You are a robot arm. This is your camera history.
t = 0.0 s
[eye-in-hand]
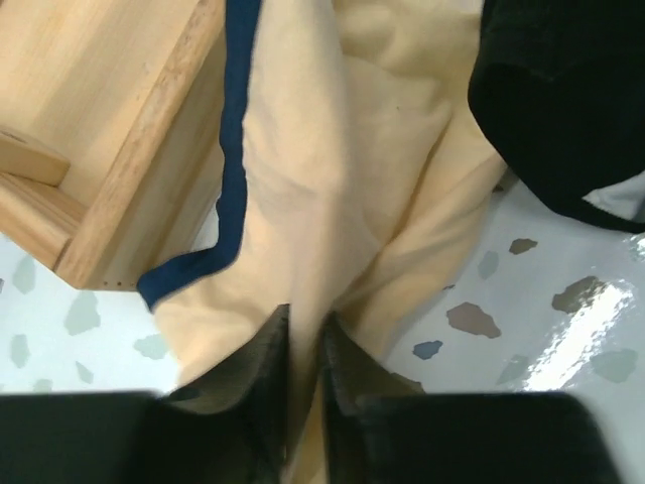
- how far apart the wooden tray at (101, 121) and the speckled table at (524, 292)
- That's roughly 23.7 cm.
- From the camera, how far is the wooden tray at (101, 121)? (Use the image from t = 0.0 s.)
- I'd estimate 22.3 cm.
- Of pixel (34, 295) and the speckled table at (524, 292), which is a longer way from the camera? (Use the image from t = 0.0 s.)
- It's pixel (34, 295).
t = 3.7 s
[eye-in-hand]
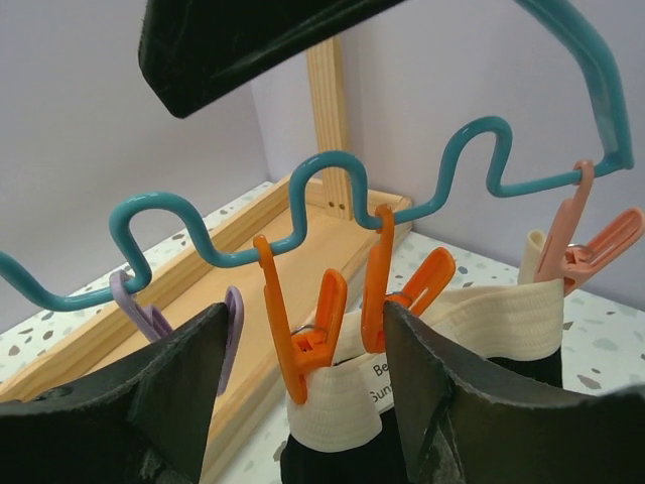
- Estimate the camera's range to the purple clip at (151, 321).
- 13.2 cm from the camera.
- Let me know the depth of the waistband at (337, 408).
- 15.5 cm, roughly.
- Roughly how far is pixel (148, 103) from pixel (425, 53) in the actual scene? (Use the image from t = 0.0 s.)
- The distance is about 11.3 cm.
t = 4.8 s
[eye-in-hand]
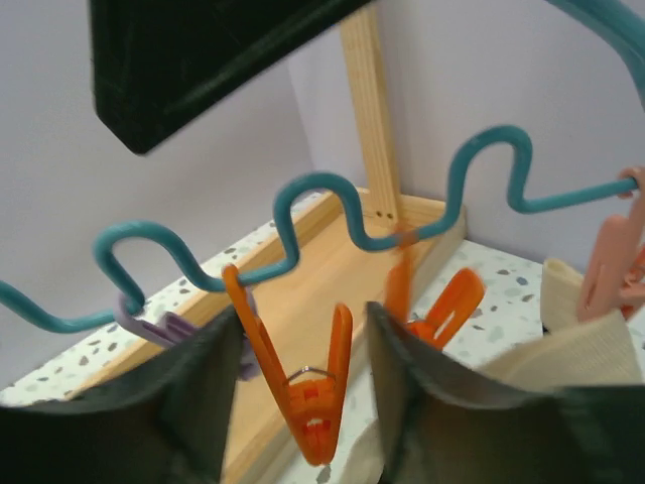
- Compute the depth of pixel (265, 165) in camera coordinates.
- Pixel (265, 165) sits about 71.2 cm away.
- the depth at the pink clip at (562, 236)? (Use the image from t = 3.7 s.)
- That's 16.6 cm.
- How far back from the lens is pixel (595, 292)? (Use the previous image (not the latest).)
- 47.8 cm.
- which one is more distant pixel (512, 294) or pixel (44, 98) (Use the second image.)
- It would be pixel (44, 98).
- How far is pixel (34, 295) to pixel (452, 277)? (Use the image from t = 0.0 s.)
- I get 23.1 cm.
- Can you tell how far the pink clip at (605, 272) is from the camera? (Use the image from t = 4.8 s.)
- Maybe 14.3 cm.
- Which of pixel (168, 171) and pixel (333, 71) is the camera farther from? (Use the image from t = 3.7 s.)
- The more distant is pixel (168, 171).
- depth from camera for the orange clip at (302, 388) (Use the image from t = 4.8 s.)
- About 13.3 cm from the camera.
